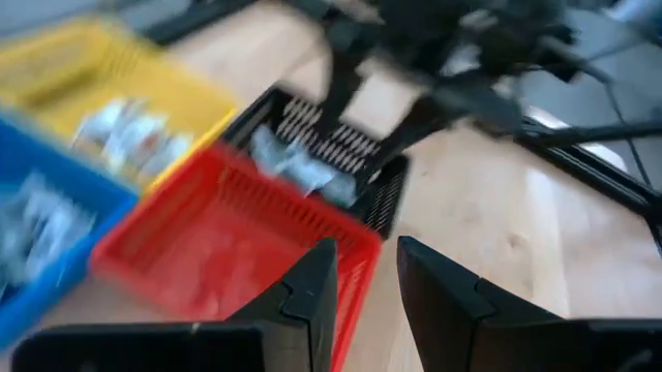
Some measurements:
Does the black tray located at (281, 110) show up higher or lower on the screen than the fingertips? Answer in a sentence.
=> In the photo, the black tray located at (281, 110) appears higher than the fingertips.
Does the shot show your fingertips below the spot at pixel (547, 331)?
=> No.
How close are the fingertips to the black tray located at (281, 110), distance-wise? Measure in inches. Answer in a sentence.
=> The black tray located at (281, 110) sits 10.1 inches from the gripper's fingertips.
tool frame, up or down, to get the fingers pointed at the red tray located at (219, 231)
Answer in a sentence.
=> To aim directly at the red tray located at (219, 231), the end effector must shift, in its own frame, down.
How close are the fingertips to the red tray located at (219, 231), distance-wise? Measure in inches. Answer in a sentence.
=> The red tray located at (219, 231) sits 7.5 inches from the gripper's fingertips.
